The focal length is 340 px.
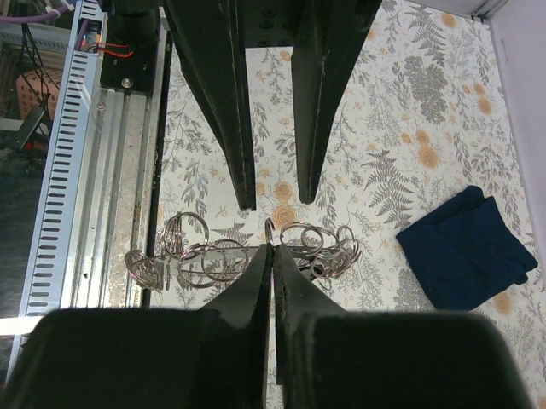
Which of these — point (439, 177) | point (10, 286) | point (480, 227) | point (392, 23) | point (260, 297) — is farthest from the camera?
point (392, 23)

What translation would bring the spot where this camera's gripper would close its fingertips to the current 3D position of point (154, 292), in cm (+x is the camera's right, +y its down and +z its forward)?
(-15.3, 8.9, 27.3)

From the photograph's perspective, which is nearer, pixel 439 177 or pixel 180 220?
pixel 180 220

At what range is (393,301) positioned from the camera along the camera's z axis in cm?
52.1

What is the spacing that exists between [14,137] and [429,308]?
2.325 feet

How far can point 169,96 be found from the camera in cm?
49.4

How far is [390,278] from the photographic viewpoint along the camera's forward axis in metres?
0.529

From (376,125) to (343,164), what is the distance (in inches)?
4.40

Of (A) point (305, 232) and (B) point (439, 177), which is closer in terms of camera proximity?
(A) point (305, 232)

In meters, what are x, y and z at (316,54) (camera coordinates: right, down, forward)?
(0.014, -0.051, 0.111)

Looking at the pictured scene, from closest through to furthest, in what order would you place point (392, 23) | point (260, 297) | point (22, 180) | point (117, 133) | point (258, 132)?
1. point (260, 297)
2. point (22, 180)
3. point (117, 133)
4. point (258, 132)
5. point (392, 23)

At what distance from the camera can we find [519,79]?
0.729 m

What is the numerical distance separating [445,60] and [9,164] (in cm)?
79.4

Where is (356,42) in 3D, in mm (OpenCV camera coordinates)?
(26, -55, 109)

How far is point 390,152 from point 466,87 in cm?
27.4

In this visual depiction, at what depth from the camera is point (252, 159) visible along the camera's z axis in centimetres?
13.1

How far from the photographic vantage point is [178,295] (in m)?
0.430

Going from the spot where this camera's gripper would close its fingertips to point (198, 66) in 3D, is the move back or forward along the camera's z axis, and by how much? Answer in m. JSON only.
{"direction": "back", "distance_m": 0.044}

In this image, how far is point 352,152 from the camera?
1.864 ft

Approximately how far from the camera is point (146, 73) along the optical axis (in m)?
0.482

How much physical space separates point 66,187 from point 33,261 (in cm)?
9.7

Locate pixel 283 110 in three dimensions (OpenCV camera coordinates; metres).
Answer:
(0.012, -0.161, 0.548)

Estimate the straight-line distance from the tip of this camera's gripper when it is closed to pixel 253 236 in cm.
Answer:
33.3

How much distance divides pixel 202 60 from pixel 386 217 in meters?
0.501

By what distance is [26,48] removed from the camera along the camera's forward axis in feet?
1.671

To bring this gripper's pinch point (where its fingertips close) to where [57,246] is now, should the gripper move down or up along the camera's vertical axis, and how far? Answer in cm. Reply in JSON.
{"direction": "down", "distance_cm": 2.8}
